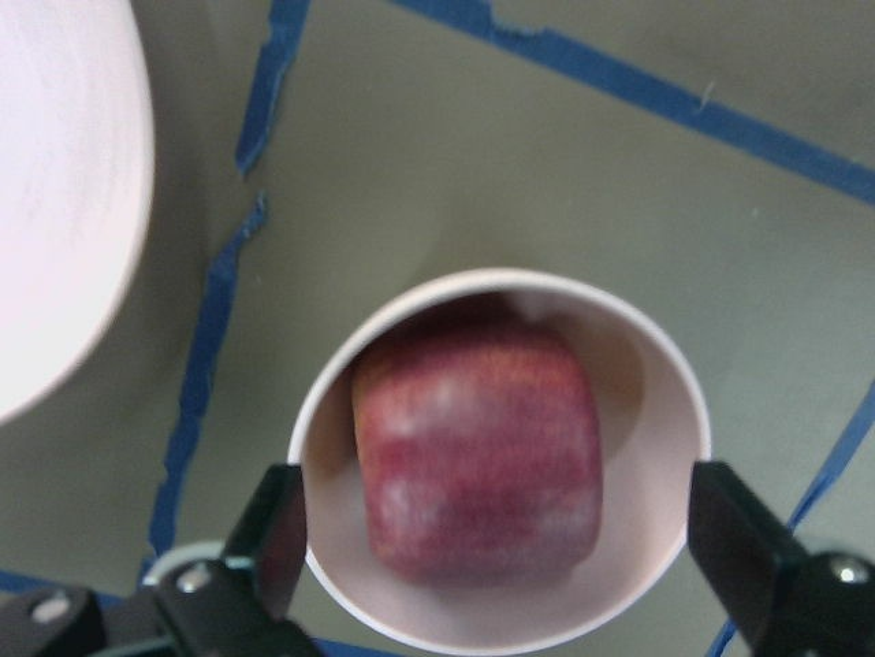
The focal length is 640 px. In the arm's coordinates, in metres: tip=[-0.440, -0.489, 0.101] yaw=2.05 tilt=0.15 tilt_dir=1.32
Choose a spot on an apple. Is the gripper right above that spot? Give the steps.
Apple: at (475, 418)
Spot straight below the gripper: (493, 478)
Offset right in the picture ≈ -0.004 m
Offset up in the picture ≈ 0.014 m
Picture right, in the arm's axes = (cos(yaw), sin(yaw)) = (cos(2.05), sin(2.05)) = (-0.461, 0.887)
Picture up, in the arm's axes = (-sin(yaw), cos(yaw)) = (-0.887, -0.461)
Move = offset right * picture right + offset up * picture up = -0.004 * (-0.461, 0.887) + 0.014 * (-0.887, -0.461) = (-0.011, -0.010) m
Goal = tip + move = (-0.440, -0.489) + (-0.011, -0.010) = (-0.451, -0.499) m
Length of the move = sqrt((-0.011)^2 + (-0.010)^2) = 0.015 m
Lined up (within 0.02 m)? 0.015 < 0.02, so yes
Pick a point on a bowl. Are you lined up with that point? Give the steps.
Bowl: at (645, 386)
Spot straight below the gripper: (493, 478)
Offset right in the picture ≈ 0.052 m
Offset up in the picture ≈ 0.008 m
Picture right, in the arm's axes = (cos(yaw), sin(yaw)) = (cos(2.05), sin(2.05)) = (-0.461, 0.887)
Picture up, in the arm's axes = (-sin(yaw), cos(yaw)) = (-0.887, -0.461)
Move = offset right * picture right + offset up * picture up = 0.052 * (-0.461, 0.887) + 0.008 * (-0.887, -0.461) = (-0.031, 0.042) m
Goal = tip + move = (-0.440, -0.489) + (-0.031, 0.042) = (-0.471, -0.447) m
Length of the move = sqrt((-0.031)^2 + 0.042^2) = 0.052 m
Lined up (within 0.02 m)? 0.052 >= 0.02, so no
